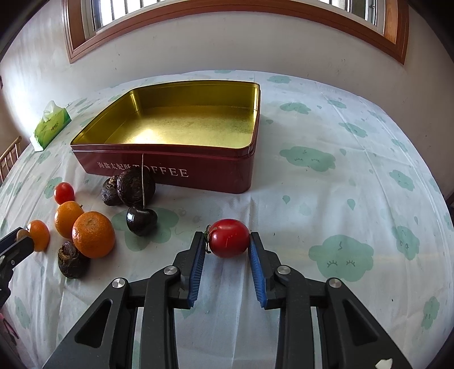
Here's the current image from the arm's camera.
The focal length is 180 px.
Measured against the red tomato at (227, 236), does the dark cherry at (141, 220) sit left or right in the frame?
Left
Someone wants to drag the red tomato at (227, 236) to the rough dark fruit at (128, 181). Do they drag it right or left in the picture?
Left
Is the red tomato at (227, 236) less than 10 mm wide from edge to edge?
No
